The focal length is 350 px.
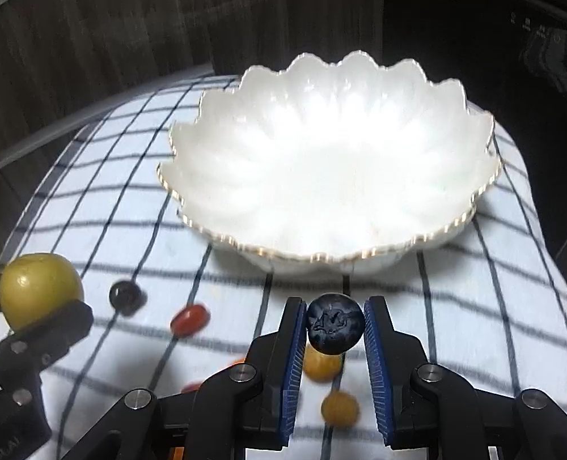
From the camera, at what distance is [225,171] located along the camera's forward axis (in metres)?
0.337

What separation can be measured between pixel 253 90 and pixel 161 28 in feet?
1.336

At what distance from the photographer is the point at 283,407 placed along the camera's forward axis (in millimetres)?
69

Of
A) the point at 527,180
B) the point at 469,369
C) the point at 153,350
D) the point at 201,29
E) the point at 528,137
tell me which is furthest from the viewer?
the point at 201,29

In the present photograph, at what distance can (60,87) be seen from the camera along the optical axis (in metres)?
0.597

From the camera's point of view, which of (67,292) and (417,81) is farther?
(417,81)

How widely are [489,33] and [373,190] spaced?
1.288ft

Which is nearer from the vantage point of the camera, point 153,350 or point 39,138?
point 153,350

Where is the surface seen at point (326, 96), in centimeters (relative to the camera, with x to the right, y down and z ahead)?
(4.7, -15.4, 38.0)

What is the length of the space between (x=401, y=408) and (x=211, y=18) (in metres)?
0.755

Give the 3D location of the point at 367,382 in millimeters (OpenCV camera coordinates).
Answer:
(51, 99, 205)

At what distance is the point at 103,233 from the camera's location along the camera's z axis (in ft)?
1.078

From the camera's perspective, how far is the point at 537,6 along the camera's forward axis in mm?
311

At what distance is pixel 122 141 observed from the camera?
0.432 m

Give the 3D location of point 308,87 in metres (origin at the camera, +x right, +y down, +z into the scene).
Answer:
(0.026, -0.165, 0.380)

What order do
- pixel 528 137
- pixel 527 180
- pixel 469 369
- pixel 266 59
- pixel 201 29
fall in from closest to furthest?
pixel 469 369 < pixel 527 180 < pixel 528 137 < pixel 201 29 < pixel 266 59

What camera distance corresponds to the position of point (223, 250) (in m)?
0.295

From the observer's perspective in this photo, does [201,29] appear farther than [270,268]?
Yes

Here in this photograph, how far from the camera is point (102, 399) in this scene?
215mm

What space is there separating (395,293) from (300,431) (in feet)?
0.391

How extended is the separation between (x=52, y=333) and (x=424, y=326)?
220mm

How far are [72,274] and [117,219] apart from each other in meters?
0.209

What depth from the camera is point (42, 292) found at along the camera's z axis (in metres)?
0.128
